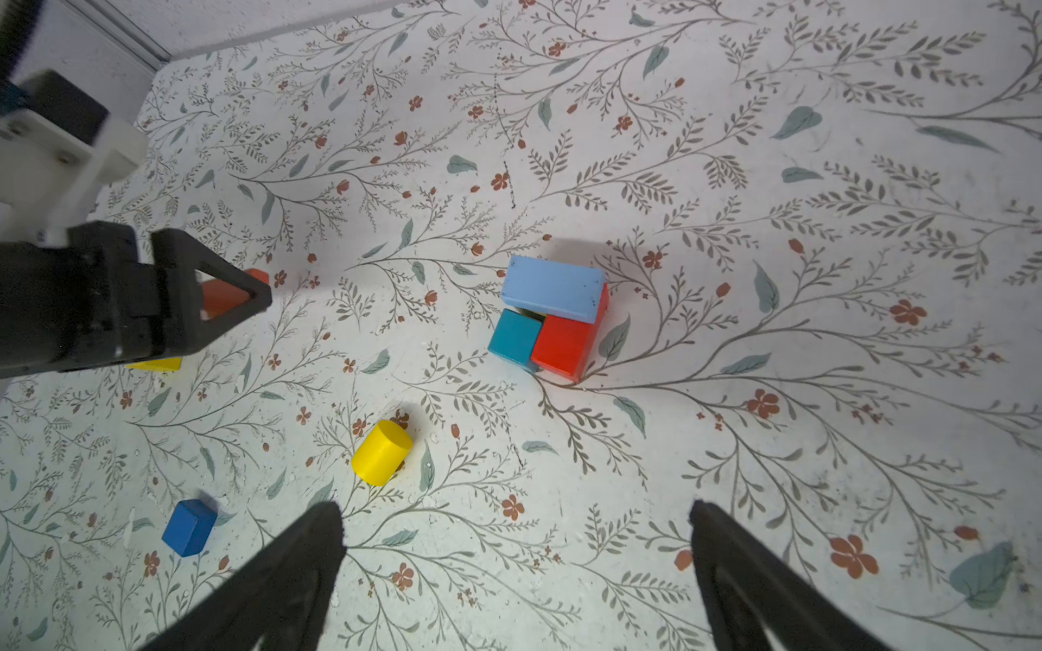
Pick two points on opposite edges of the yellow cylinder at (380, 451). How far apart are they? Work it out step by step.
Real span ≈ 2.8 cm
Edge pixels: (364, 440), (398, 465)
Apparent span = √((398 - 364)² + (465 - 440)²) = 42 px
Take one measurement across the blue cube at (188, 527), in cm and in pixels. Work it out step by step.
Real span ≈ 3.4 cm
Edge pixels: (170, 519), (207, 536)
Apparent span = √((207 - 170)² + (536 - 519)²) = 41 px
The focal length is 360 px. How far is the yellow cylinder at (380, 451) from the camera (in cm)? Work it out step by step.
Distance from the camera = focal length × real span / apparent span = 360 × 2.8 / 42 = 24.0 cm
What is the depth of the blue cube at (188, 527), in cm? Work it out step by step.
Distance from the camera = focal length × real span / apparent span = 360 × 3.4 / 41 = 29.9 cm
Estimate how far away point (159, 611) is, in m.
0.29
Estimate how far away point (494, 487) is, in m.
0.24
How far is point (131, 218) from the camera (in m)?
0.47
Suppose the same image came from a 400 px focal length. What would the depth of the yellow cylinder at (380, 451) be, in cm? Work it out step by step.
Distance from the camera = focal length × real span / apparent span = 400 × 2.8 / 42 = 26.7 cm
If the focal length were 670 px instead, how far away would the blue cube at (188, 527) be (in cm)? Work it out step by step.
Distance from the camera = focal length × real span / apparent span = 670 × 3.4 / 41 = 55.6 cm
